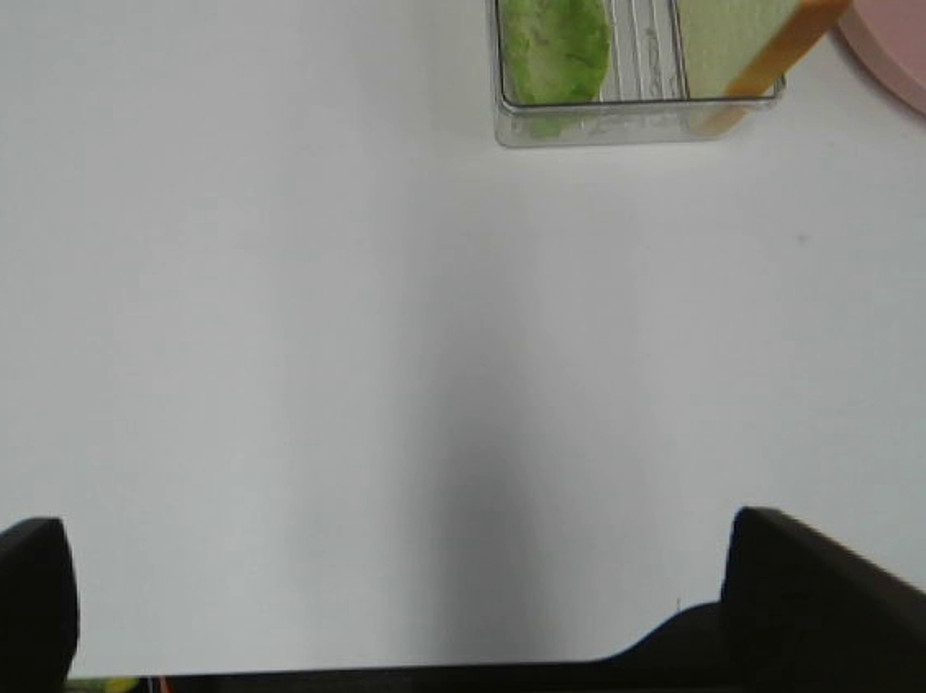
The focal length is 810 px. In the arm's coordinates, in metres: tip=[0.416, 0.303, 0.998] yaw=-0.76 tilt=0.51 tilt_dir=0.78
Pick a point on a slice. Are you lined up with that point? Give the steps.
Slice: at (741, 45)
Spot straight below the gripper: (373, 507)
Error right in the picture ≈ 0.161 m
Error up in the picture ≈ 0.211 m
Picture right, in the arm's axes = (cos(yaw), sin(yaw)) = (cos(-0.76), sin(-0.76)) = (0.725, -0.689)
Picture up, in the arm's axes = (-sin(yaw), cos(yaw)) = (0.689, 0.725)
Move = error right × picture right + error up × picture up = 0.161 × (0.725, -0.689) + 0.211 × (0.689, 0.725) = (0.262, 0.042) m
Target = tip + move = (0.416, 0.303) + (0.262, 0.042) = (0.678, 0.345) m
Distance to move = √(0.262² + 0.042²) = 0.265 m
Lined up (within 0.02 m)? 0.265 ≥ 0.02, so no
